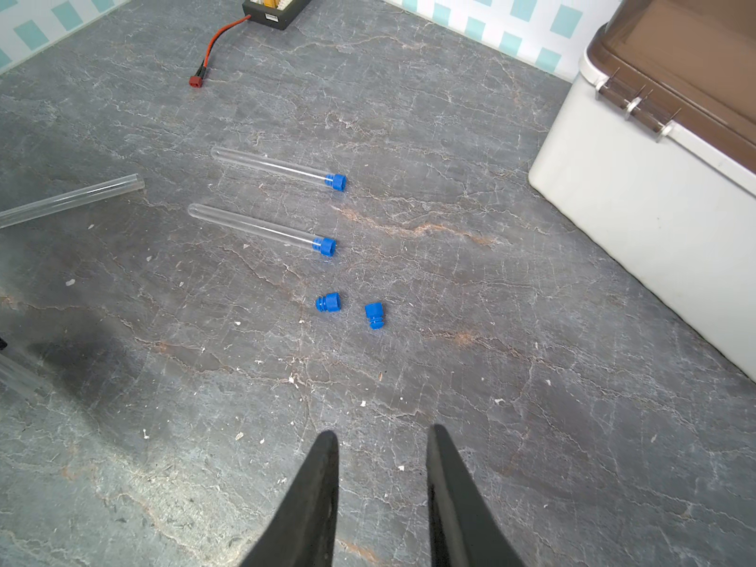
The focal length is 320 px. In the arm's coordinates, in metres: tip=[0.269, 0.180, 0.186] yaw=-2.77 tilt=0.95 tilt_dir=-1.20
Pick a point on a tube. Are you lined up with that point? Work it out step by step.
Tube: pixel (258, 227)
Spot straight below the gripper: (376, 456)
Gap right in the image ≈ -0.127 m
Gap up in the image ≈ 0.197 m
Image right, in the arm's axes = (cos(yaw), sin(yaw)) = (cos(-2.77), sin(-2.77)) = (-0.932, -0.363)
Image up, in the arm's axes = (-sin(yaw), cos(yaw)) = (0.363, -0.932)
Move = gap right × image right + gap up × image up = -0.127 × (-0.932, -0.363) + 0.197 × (0.363, -0.932) = (0.190, -0.138) m
Target = tip + move = (0.269, 0.180) + (0.190, -0.138) = (0.459, 0.042) m
Length of the move = √(0.190² + (-0.138)²) = 0.235 m
Lined up (within 0.02 m)? 0.235 ≥ 0.02, so no
